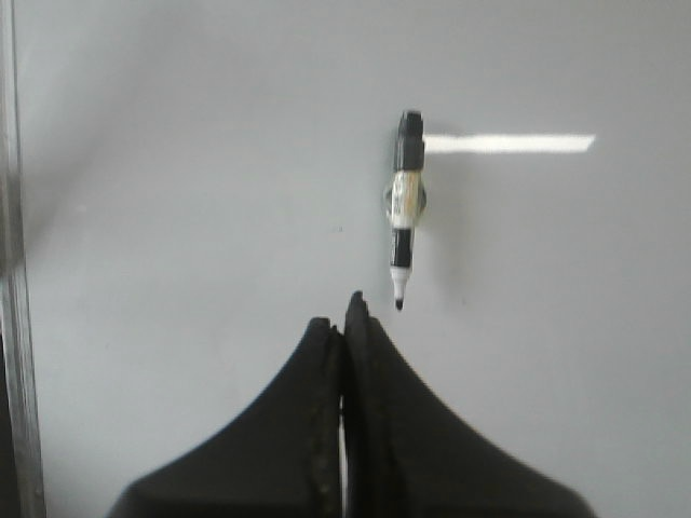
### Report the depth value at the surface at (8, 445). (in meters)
around 0.402 meters

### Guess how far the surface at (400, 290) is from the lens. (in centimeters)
around 37.2 centimeters

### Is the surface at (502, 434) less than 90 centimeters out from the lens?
yes

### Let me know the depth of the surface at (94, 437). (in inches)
around 16.1 inches

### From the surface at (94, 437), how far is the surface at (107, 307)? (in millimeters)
around 103 millimeters

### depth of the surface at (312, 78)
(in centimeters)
around 37.2 centimeters

